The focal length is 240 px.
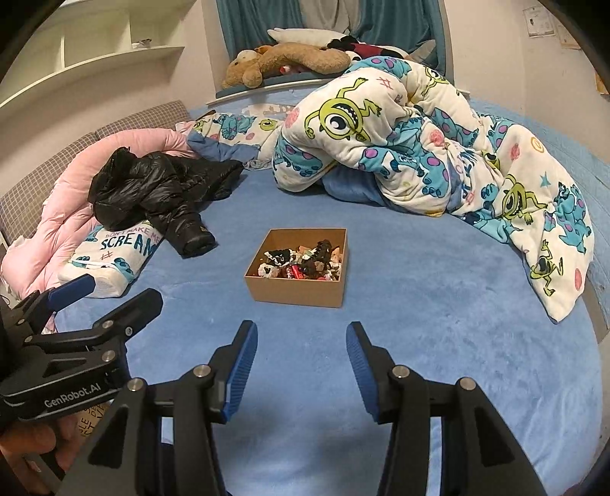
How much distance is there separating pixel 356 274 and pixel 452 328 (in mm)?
255

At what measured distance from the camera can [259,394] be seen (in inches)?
13.90

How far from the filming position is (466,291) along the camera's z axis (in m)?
0.43

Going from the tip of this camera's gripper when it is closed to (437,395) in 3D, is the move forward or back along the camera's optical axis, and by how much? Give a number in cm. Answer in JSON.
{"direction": "back", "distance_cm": 6.2}

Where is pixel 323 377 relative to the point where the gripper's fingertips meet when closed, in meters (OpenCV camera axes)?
(0.038, 0.158, 0.235)

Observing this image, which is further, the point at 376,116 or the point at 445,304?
the point at 376,116

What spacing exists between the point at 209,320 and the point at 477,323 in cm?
58.3

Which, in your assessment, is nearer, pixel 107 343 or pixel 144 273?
pixel 107 343

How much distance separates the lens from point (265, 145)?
118.4cm

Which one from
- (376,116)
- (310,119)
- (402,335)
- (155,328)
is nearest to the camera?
(402,335)

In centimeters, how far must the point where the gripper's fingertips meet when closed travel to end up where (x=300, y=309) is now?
36.4

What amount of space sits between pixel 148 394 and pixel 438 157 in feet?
2.73

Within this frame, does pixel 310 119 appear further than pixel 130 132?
No

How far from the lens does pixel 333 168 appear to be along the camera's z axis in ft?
2.52

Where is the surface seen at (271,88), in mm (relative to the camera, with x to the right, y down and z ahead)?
(-173, -1039, 1102)

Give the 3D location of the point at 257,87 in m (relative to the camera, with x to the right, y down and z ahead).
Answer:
(-0.259, -1.049, 1.088)

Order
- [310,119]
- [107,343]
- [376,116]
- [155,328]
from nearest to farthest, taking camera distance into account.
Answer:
[107,343] < [155,328] < [376,116] < [310,119]

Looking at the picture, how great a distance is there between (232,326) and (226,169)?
2.710 feet

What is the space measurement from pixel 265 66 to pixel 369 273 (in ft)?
4.42

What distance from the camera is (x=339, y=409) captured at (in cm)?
31.7

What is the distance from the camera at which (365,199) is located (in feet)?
2.52

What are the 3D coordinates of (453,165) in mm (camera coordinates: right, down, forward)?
(488, -312, 581)

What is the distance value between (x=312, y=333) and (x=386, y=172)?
20.04 inches

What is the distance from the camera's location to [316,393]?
34.4cm

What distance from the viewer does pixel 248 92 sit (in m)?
1.14

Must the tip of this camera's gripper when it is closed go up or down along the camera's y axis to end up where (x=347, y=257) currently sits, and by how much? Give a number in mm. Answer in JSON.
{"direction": "up", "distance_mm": 50}

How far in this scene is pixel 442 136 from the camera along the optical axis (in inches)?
23.90
